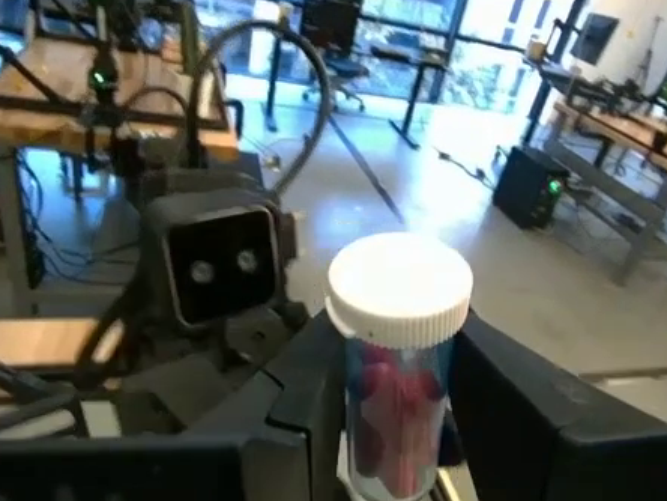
<question>What depth would a depth sensor at the camera report for the surface at (532,399)?</question>
<answer>About 6 centimeters</answer>
<question>Is the bottle located at (397,366) set back farther from the camera than the surface at (281,69)? Write 1 for yes and 0 for no.</question>
<answer>0</answer>
<question>Can you tell me which is farther away, the surface at (36,89) or the surface at (464,175)?</question>
<answer>The surface at (464,175)</answer>
<question>How far off is the surface at (45,208) from whoever took this picture?</question>
<answer>About 253 centimeters</answer>
<question>Need the farther of the surface at (436,280) and the surface at (594,271) from the camera.</question>
<answer>The surface at (594,271)</answer>
<question>Using depth, how far is the surface at (436,280) from the surface at (594,271)?</question>
<answer>About 356 centimeters</answer>
<question>I want to know how far the surface at (281,69) is from the bottle located at (397,366).</question>
<answer>About 527 centimeters</answer>
